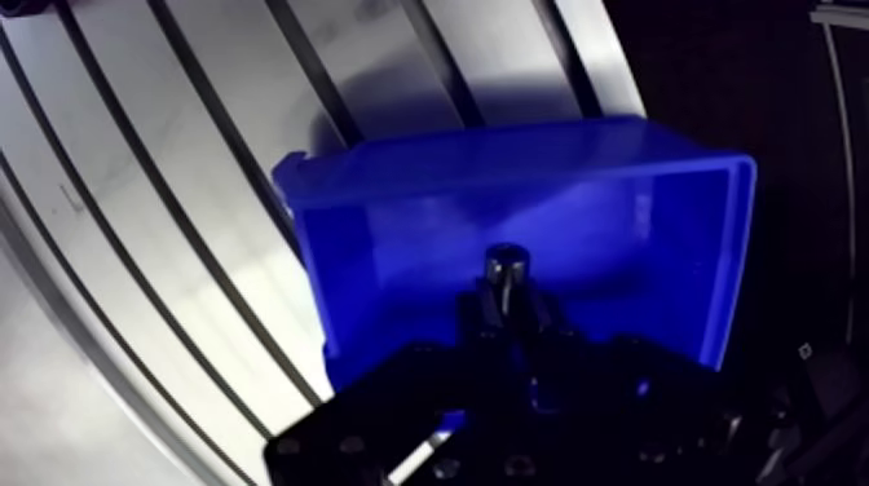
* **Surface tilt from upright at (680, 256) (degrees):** 1°
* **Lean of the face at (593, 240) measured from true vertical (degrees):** 88°
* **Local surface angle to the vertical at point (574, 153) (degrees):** 0°
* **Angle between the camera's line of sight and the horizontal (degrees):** 65°
